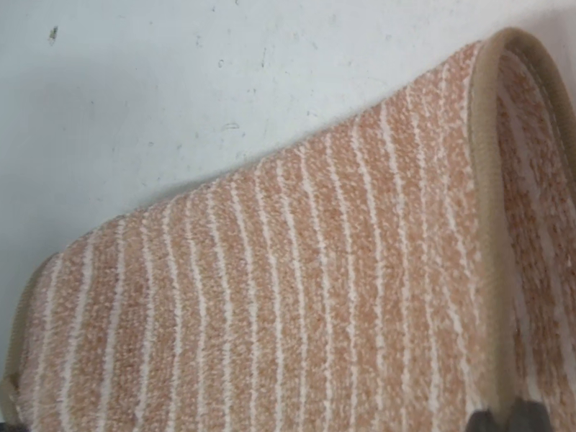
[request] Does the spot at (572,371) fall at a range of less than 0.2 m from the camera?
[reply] yes
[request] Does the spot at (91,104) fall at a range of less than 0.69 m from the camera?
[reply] yes
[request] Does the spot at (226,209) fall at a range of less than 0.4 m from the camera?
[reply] yes
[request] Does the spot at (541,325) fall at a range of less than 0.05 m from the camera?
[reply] no
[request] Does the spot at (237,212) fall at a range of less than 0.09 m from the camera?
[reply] no
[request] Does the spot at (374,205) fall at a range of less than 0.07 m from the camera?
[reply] no
